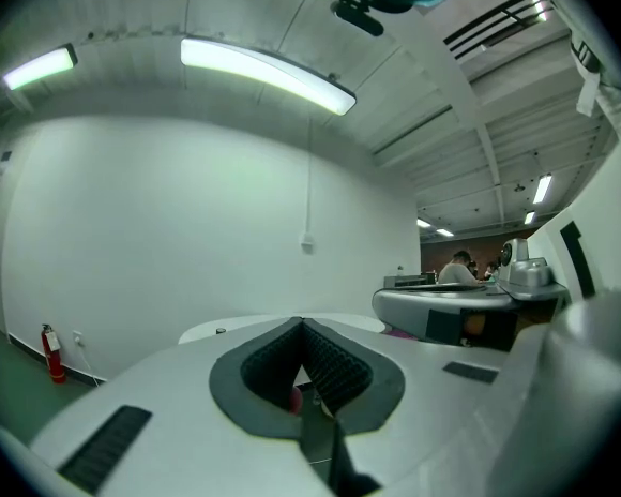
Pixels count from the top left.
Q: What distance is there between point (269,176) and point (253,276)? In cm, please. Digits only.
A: 78.0
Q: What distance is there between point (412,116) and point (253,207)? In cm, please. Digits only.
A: 178.1
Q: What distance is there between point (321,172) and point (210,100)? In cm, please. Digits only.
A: 123.7
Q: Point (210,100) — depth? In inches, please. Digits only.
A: 36.6
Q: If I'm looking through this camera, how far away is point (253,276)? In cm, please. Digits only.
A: 106.6
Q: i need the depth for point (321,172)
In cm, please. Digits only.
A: 142.9
